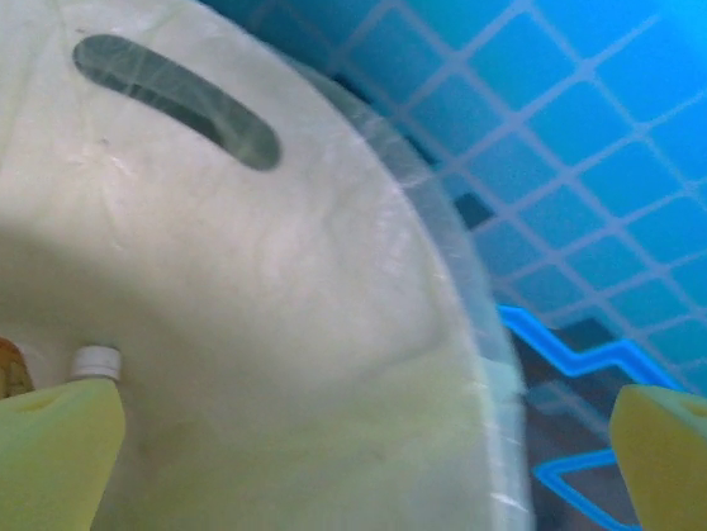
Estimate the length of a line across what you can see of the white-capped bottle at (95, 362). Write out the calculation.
Physical size ≈ 3.3 cm
Edge pixels: (72, 361), (121, 364)
Size in the image = sqrt((121 - 72)^2 + (364 - 361)^2) = 49 px
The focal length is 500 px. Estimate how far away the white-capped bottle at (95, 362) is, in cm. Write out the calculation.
Distance = focal length * physical size / size in the image = 500 * 3.3 / 49 = 33.7 cm
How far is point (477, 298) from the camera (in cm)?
18.8
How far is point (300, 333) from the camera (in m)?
0.231
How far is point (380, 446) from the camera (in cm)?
19.1
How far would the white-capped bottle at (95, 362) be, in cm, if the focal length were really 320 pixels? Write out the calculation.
Distance = focal length * physical size / size in the image = 320 * 3.3 / 49 = 21.6 cm
